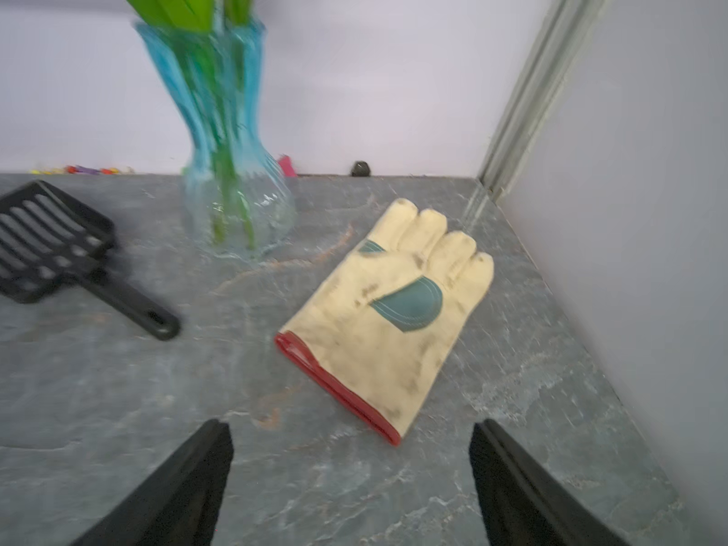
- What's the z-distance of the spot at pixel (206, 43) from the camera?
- 0.185 m.
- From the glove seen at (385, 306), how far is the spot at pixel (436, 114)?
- 0.283 m.
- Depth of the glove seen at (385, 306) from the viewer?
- 0.288 m.
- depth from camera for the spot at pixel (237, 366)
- 0.249 m.
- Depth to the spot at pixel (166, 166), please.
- 0.382 m.
